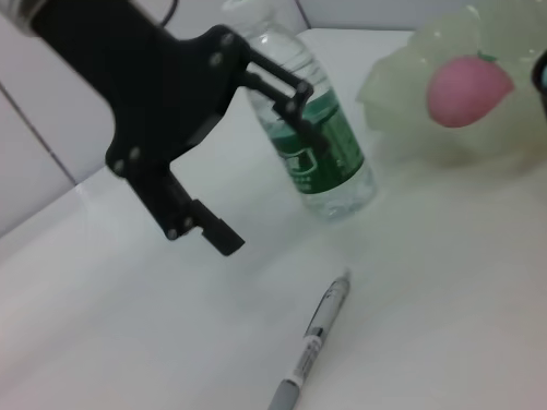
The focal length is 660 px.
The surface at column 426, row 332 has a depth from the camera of 37.8 centimetres.
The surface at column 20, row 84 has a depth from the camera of 82.8 centimetres.
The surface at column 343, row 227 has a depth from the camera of 50.6 centimetres.
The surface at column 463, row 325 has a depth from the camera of 36.9 centimetres.
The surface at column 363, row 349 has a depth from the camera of 39.1 centimetres.
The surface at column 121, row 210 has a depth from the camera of 74.3 centimetres.
